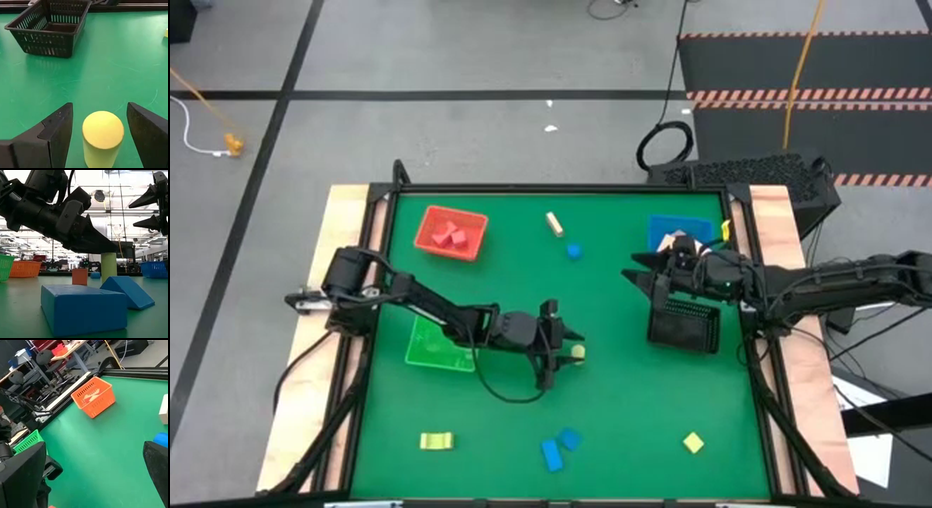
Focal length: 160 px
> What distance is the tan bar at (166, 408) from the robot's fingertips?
26.5 centimeters
